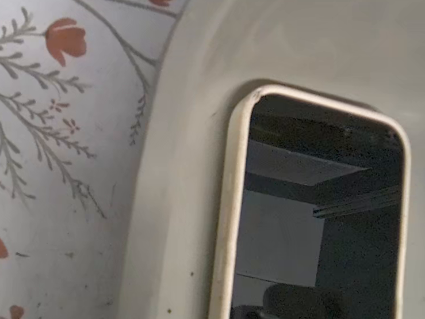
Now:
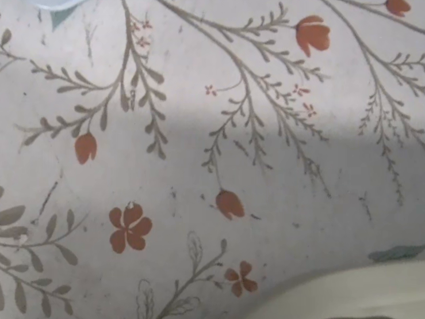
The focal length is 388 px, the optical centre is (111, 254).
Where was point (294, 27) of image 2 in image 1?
[43, 35]
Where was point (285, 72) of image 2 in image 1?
[38, 87]
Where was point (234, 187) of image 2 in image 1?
out of view
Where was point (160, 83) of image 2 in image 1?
out of view
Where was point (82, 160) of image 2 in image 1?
out of view
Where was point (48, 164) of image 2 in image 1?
out of view
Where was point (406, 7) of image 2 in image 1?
out of view
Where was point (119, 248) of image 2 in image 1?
out of view
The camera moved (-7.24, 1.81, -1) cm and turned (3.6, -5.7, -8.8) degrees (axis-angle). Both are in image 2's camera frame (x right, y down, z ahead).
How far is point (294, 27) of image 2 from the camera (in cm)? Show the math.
Match in image 1: (43, 35)
Lens distortion: small, but non-square pixels can throw off triangulation
Depth ≈ 15.4 cm
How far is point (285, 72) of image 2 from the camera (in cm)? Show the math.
Match in image 1: (38, 87)
Lens distortion: small, but non-square pixels can throw off triangulation
Depth ≈ 15.2 cm
